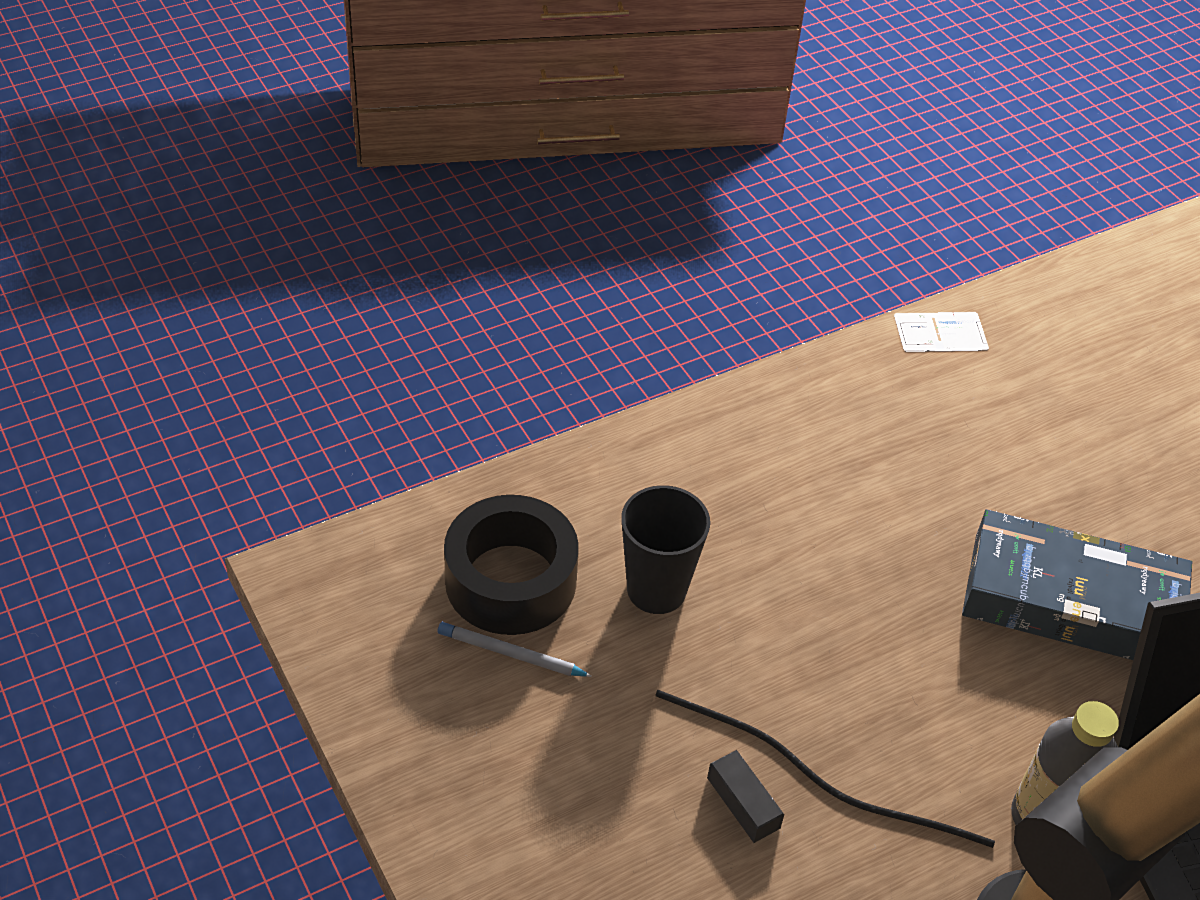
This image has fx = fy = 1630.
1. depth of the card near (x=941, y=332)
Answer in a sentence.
The distance between the camera and the card near (x=941, y=332) comes out to 1.63 metres.
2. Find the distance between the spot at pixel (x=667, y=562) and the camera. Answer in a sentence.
From the viewpoint of this photo, the spot at pixel (x=667, y=562) is 1.32 metres away.
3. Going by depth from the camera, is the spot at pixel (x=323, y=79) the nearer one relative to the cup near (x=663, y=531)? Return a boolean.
False
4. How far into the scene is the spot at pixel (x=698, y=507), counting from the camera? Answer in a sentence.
Looking through the camera, the spot at pixel (x=698, y=507) is about 1.35 metres away.
